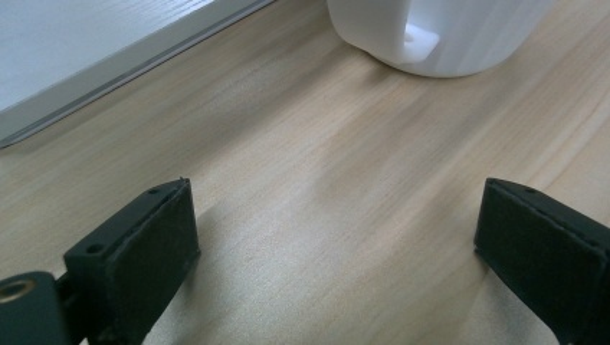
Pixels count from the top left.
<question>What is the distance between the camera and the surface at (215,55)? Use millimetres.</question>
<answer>Approximately 135 mm</answer>
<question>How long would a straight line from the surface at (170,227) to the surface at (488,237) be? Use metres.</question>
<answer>Approximately 0.08 m</answer>
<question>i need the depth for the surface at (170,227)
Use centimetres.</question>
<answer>Approximately 7 cm</answer>
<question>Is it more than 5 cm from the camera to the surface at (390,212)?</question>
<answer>Yes</answer>
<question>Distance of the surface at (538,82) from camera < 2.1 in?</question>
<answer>No</answer>
